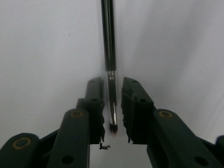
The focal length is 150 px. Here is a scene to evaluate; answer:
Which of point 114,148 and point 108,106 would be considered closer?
point 108,106

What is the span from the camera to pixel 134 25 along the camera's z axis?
0.106m

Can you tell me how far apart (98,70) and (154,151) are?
64 mm

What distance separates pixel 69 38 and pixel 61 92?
3.9 cm

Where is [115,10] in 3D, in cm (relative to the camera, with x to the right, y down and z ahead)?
(0.2, -4.9, 10.1)

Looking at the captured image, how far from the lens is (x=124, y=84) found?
4.15 inches

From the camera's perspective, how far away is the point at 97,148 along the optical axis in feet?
0.422

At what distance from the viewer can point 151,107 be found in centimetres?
7.2

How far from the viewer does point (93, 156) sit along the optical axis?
0.130 m

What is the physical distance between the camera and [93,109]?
0.074 meters

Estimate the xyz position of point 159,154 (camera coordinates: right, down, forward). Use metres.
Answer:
(0.019, 0.029, 0.064)

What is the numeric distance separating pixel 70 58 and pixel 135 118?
6.2 cm

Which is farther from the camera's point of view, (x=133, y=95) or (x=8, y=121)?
(x=8, y=121)

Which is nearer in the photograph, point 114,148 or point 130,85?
point 130,85

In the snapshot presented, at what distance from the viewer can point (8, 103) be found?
0.107 meters

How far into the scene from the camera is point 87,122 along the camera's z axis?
0.213 ft

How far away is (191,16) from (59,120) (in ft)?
0.401
